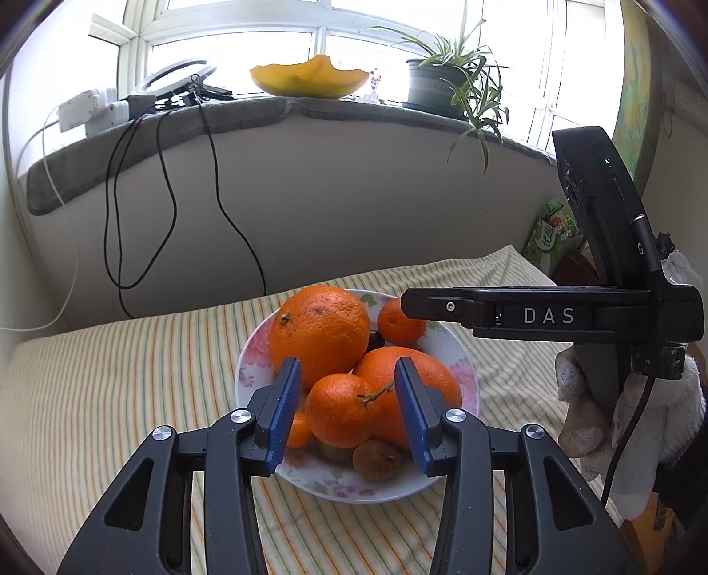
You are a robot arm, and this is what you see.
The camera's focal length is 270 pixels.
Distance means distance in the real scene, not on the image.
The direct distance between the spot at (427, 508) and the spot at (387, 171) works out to 429 millimeters.
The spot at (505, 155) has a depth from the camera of 474 millimeters.
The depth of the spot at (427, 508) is 133 millimeters.
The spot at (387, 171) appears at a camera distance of 405 millimeters.
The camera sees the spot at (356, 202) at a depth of 420 millimeters.
